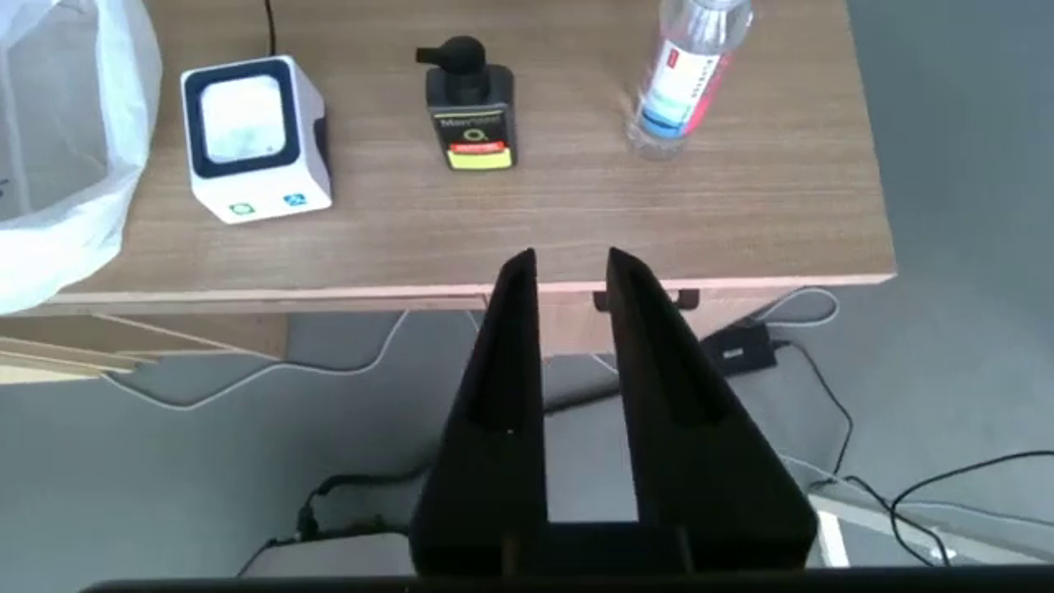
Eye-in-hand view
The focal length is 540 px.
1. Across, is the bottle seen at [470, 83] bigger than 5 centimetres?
yes
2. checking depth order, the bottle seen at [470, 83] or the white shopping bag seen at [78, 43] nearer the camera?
the bottle
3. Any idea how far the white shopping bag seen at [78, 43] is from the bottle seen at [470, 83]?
about 418 millimetres
